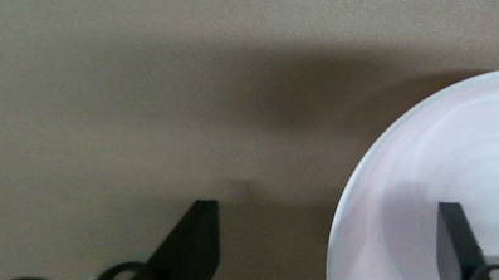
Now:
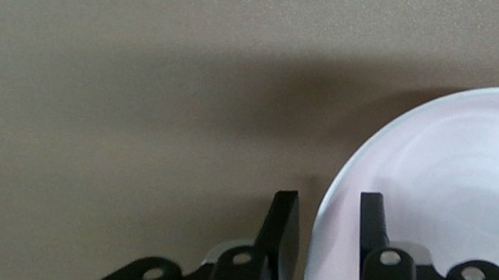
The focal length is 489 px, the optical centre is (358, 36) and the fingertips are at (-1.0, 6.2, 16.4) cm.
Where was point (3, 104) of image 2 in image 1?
[2, 88]
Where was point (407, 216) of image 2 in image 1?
[429, 204]
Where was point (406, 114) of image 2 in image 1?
[429, 98]
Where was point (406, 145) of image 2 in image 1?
[428, 129]
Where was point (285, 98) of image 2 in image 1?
[298, 80]
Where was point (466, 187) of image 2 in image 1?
[490, 173]
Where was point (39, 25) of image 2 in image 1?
[39, 5]
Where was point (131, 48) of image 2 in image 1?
[134, 28]
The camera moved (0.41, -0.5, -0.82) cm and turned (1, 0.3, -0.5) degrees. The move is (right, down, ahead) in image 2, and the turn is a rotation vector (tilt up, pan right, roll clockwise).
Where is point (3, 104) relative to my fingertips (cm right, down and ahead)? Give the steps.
Same point in image 1: (2, 88)
Lens distortion: small
Without the rotation = (2, 88) rotated by (-1, -0.3, 0.5) degrees = (-3, 94)
Shift in y = 94 - 104 = -10 px
Pixels from centre = 94 - 36 = 58 px
Depth = (focal length × move down - pixels from centre × move ahead) / shift = (489 × (-0.5) - 58 × (-0.82)) / (-10) = (-244.5 - (-47.56)) / (-10) = -196.94 / (-10) = 19.7 cm
Right of the camera ≈ -14.5 cm
Down from the camera ≈ 2.8 cm
From the fingertips = (right, down, depth) - fingertips = (-14.5, 2.8, 19.7) - (-1.0, 6.2, 16.4) = (-13.5, -3.4, 3.3) cm
If I closed now, would that point be between the fingertips? no
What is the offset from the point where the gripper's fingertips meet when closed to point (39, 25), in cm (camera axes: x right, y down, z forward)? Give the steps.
Same point in image 1: (39, 5)
Lens distortion: small, but the point shifts too little to triangulate reliably
Depth by eye ≈ 18.6 cm
Right of the camera ≈ -12.3 cm
Down from the camera ≈ -0.4 cm
From the fingertips = (right, down, depth) - fingertips = (-12.3, -0.4, 18.6) - (-1.0, 6.2, 16.4) = (-11.3, -6.6, 2.2) cm
If I closed now, would that point be between the fingertips? no
